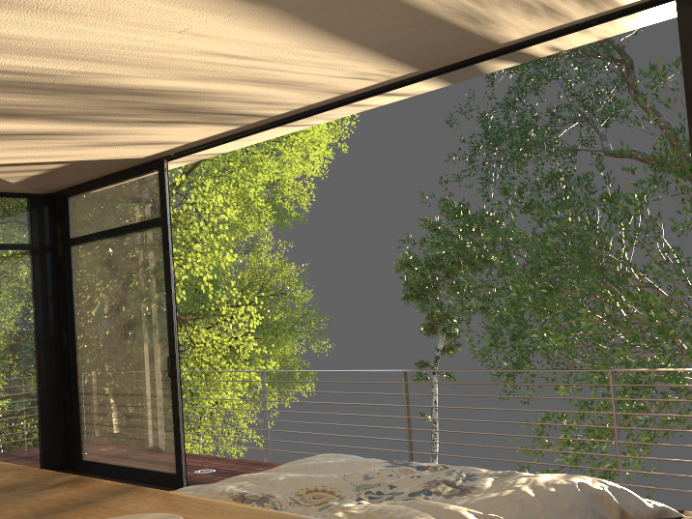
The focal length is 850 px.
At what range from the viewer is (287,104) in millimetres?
4893

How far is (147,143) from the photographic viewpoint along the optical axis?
550cm

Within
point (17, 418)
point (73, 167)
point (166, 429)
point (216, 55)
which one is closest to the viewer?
point (216, 55)

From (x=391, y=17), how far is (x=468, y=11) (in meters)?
0.33

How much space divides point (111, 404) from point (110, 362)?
0.34 metres

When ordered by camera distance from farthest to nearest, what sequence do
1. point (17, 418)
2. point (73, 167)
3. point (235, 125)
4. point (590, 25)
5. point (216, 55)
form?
point (17, 418), point (73, 167), point (235, 125), point (590, 25), point (216, 55)

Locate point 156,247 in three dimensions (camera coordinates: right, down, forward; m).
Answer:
(-1.46, -0.09, 6.60)

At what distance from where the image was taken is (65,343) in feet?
25.5

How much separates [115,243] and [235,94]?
3.22 metres

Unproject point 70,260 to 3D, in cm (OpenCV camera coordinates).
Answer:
(-244, 1, 761)

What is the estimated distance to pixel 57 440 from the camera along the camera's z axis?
7.67 metres

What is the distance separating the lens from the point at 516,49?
4.28m

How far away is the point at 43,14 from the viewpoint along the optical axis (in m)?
2.33

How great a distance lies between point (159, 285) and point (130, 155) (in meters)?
1.10

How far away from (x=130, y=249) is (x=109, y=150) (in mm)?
1516

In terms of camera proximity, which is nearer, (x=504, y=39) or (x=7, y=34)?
(x=7, y=34)

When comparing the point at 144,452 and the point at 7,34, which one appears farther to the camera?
the point at 144,452

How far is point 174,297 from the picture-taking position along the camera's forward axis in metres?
6.45

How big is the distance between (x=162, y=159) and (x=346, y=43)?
11.0 ft

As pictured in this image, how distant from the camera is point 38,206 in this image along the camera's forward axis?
776 cm

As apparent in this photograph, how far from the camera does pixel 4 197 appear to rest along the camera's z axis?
7.56m

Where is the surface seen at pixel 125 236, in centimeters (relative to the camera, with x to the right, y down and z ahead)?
(-178, -19, 693)
